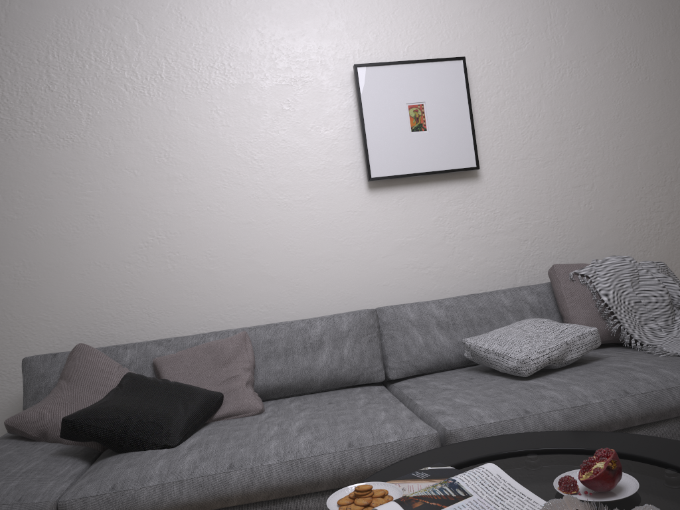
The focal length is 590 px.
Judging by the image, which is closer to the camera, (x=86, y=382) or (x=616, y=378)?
(x=616, y=378)

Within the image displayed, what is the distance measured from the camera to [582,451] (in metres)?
1.45

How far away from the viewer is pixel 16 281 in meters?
2.65

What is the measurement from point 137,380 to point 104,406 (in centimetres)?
21

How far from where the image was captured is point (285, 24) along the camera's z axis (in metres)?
2.89

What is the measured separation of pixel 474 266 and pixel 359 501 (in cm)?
192

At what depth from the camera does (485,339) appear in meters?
2.40

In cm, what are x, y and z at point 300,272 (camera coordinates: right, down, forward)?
(-31, 8, 287)

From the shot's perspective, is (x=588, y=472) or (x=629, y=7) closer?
(x=588, y=472)

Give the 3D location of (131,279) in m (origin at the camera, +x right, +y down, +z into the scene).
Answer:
(-1.08, 0.11, 2.73)

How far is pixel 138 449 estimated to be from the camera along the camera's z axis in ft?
6.13

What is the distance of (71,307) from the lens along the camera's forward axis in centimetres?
268

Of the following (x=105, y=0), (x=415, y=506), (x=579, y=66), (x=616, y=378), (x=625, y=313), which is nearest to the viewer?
(x=415, y=506)

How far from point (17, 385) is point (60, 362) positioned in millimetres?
436

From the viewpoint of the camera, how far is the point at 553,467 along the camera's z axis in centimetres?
138

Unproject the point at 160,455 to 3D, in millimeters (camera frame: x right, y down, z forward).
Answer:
(-621, 611, 1800)

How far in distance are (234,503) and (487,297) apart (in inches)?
59.0

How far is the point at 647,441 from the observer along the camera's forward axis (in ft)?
4.71

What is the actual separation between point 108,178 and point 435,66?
5.47 feet

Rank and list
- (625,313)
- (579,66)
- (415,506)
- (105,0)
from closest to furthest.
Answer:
(415,506), (625,313), (105,0), (579,66)

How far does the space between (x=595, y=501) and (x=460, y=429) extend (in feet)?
2.19

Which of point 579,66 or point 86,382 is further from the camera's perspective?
point 579,66

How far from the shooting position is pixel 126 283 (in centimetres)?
273
